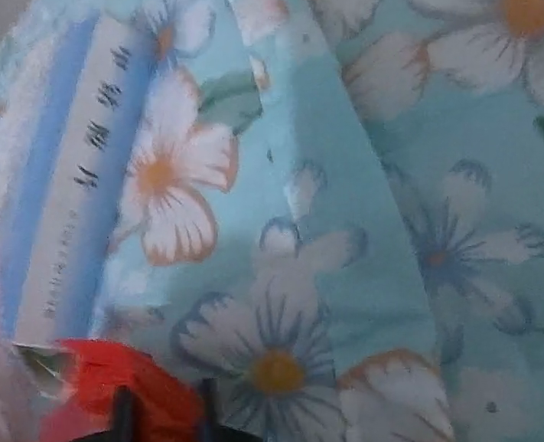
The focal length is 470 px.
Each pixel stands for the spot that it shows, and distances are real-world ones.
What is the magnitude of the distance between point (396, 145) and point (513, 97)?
0.108 feet

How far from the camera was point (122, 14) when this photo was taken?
197mm

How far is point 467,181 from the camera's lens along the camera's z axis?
0.337 feet

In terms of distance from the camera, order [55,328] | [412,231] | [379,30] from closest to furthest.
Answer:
[412,231], [379,30], [55,328]

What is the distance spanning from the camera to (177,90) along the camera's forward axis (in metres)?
0.158

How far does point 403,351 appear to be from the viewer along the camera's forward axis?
0.317ft

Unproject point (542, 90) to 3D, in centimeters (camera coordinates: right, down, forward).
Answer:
(6.7, -3.3, 9.7)

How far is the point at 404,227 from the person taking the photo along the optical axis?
0.106 metres

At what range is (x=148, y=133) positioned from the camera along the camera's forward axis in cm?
16.3

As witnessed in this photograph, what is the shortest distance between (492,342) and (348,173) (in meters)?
0.053

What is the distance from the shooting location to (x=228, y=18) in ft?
0.499

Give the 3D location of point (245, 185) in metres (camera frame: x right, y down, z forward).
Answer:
(-0.007, -0.010, 0.131)

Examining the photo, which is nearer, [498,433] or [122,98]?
[498,433]

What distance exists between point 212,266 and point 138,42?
0.097 metres

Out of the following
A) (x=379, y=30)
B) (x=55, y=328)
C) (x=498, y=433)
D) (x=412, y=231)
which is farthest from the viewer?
(x=55, y=328)

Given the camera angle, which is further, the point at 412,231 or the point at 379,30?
the point at 379,30

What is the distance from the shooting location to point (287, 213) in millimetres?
122

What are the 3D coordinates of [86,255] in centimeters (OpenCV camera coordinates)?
(-6.6, 1.2, 15.9)

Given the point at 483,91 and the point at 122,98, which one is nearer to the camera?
the point at 483,91

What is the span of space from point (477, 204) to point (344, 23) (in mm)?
66

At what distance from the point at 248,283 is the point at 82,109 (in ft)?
0.296

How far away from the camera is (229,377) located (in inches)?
4.54
